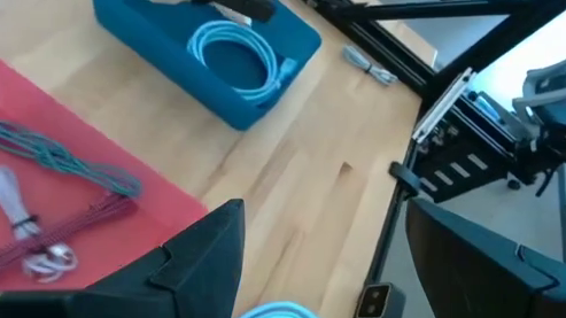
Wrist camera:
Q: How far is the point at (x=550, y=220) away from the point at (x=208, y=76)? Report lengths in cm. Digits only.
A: 255.9
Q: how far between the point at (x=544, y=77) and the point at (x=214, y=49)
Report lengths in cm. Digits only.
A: 213.3
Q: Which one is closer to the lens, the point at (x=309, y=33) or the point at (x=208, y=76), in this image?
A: point at (x=208, y=76)
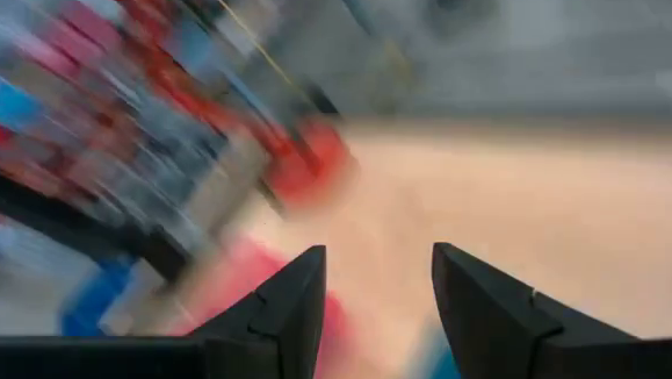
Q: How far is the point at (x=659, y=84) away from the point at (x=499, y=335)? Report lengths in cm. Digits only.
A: 161.3
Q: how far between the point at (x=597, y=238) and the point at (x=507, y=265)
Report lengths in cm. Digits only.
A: 7.4
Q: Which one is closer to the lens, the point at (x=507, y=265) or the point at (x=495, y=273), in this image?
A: point at (x=495, y=273)
